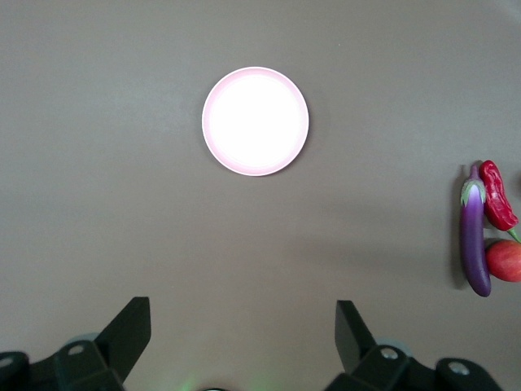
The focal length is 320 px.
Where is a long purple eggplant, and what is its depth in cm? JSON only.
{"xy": [474, 239], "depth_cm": 59.2}
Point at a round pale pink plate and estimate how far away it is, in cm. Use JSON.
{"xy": [254, 121], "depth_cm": 60.5}
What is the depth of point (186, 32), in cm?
58.8
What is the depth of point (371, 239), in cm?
63.3
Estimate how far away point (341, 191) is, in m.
0.62
